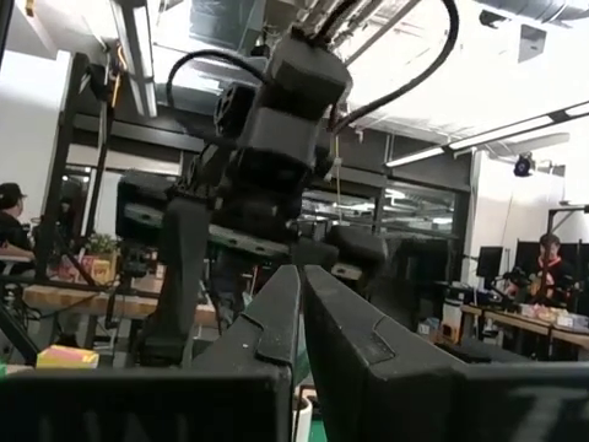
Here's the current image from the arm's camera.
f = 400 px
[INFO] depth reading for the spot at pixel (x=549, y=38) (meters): 2.98
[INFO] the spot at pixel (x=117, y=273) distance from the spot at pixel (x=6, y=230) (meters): 0.63
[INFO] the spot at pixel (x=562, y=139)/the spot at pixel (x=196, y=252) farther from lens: spot at pixel (x=562, y=139)
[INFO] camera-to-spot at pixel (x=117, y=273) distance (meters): 1.94
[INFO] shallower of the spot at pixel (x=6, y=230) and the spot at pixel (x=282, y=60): spot at pixel (x=282, y=60)
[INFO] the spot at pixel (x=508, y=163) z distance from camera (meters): 5.29
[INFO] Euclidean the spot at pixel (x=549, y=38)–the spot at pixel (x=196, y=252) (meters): 3.59
